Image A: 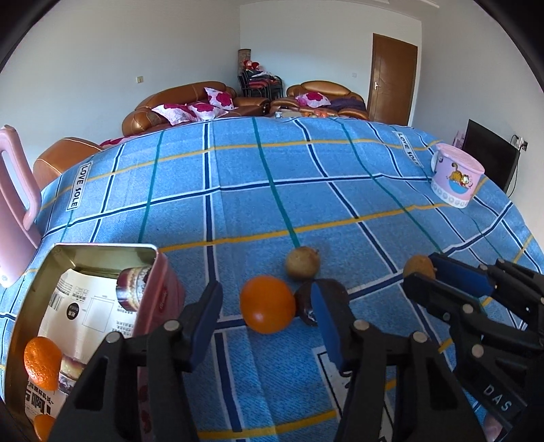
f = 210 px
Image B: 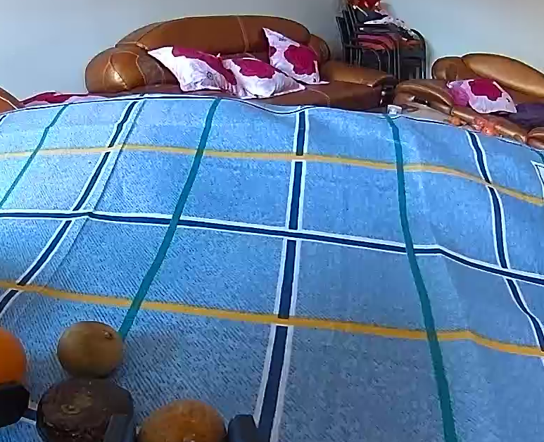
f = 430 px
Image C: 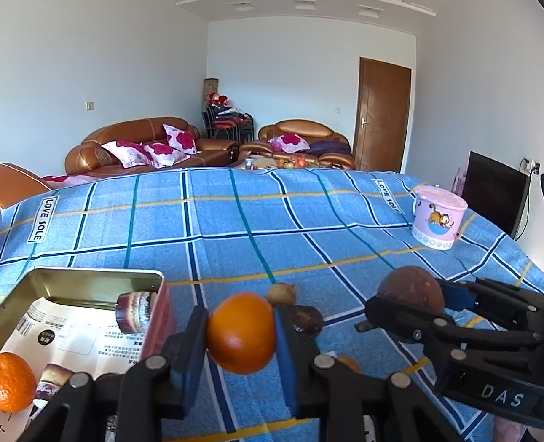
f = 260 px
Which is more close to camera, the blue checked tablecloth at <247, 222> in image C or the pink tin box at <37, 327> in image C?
The pink tin box.

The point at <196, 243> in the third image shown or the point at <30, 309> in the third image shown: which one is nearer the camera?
The point at <30, 309> in the third image shown.

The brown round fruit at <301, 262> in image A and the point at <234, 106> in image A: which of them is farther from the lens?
The point at <234, 106> in image A.

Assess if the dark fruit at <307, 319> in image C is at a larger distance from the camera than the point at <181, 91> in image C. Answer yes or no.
No.

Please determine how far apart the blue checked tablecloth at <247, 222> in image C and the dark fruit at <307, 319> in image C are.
0.19 metres.

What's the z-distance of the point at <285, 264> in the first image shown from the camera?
0.15 metres.

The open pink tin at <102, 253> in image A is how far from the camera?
0.13 metres.

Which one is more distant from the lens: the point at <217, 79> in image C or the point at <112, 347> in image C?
The point at <217, 79> in image C.

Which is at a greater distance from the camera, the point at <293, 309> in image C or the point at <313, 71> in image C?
The point at <313, 71> in image C.

